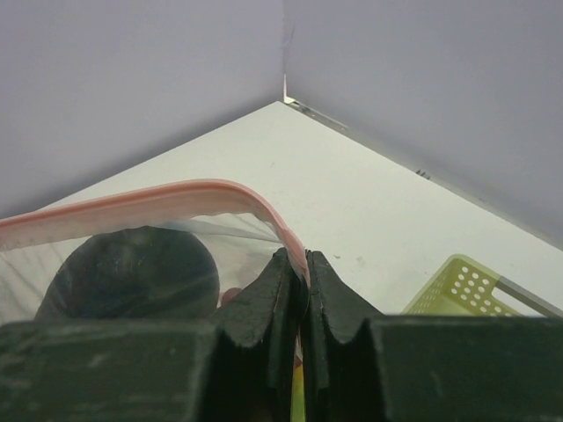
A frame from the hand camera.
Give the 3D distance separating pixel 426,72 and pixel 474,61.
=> 9.4 cm.
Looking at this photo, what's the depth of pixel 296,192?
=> 72.8 cm.
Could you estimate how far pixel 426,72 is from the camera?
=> 68.7 cm.
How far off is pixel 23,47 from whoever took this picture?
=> 59.2 cm.
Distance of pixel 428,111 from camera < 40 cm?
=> No.
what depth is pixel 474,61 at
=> 61.1 cm.
